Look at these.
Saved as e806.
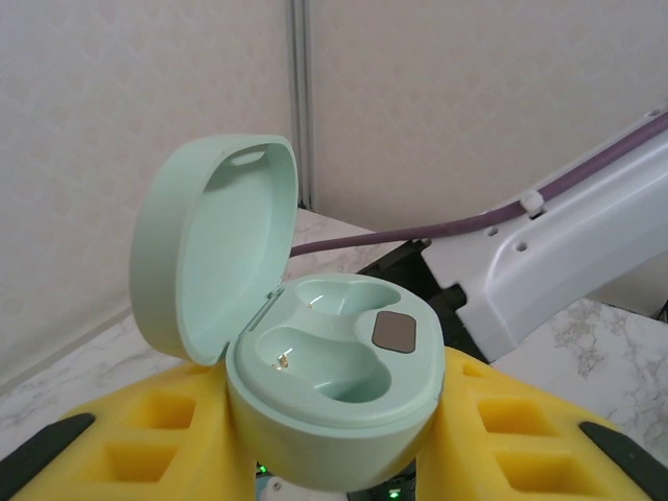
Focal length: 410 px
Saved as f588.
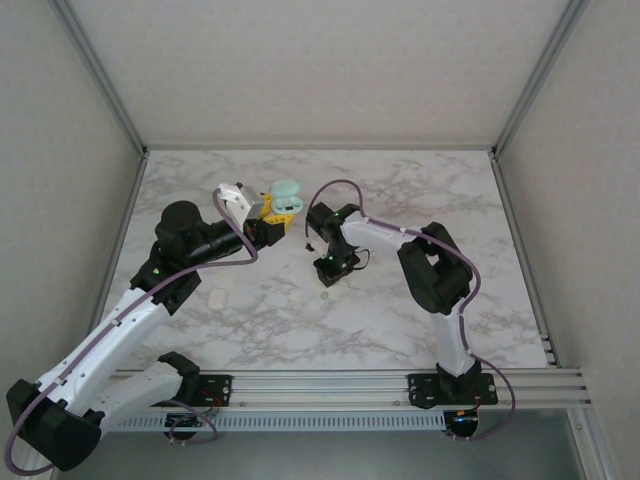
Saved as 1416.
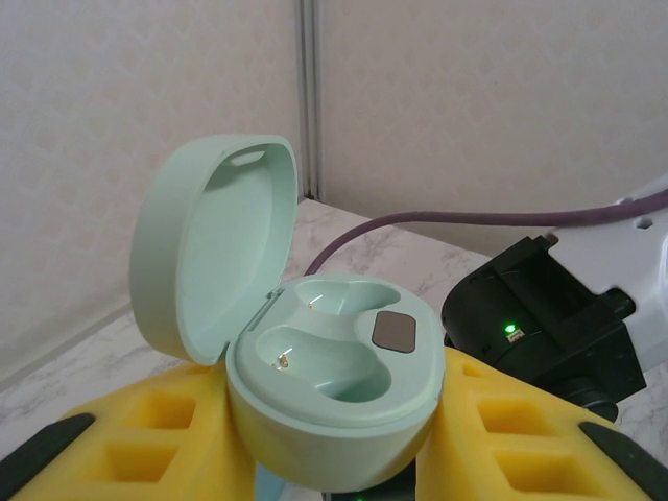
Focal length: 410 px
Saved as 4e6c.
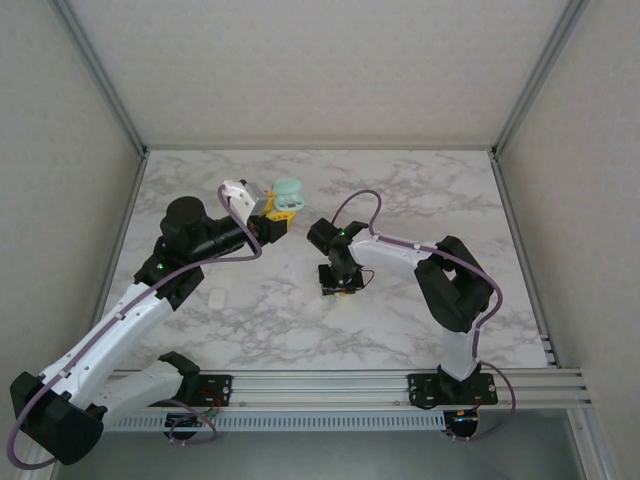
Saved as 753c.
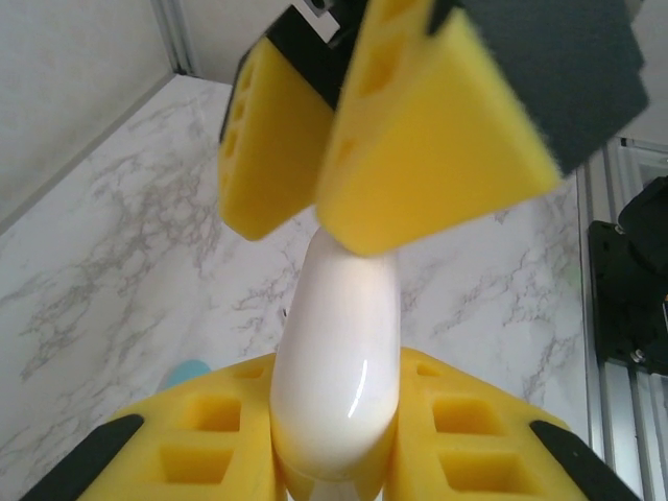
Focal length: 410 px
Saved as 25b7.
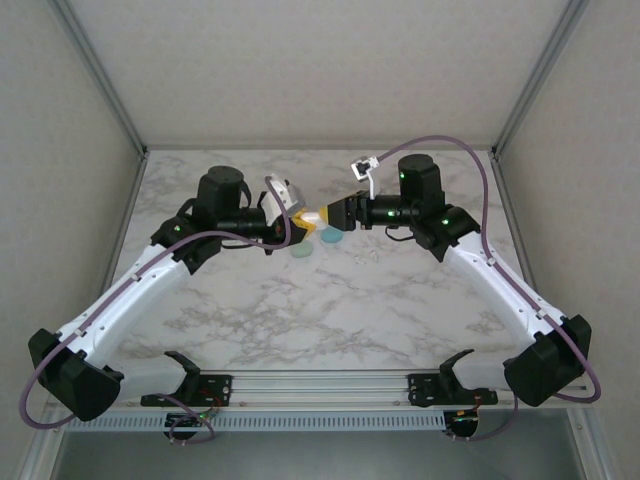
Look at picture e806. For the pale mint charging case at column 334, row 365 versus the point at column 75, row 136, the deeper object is the point at column 75, row 136.
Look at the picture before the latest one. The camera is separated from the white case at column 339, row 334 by 2.5 inches.
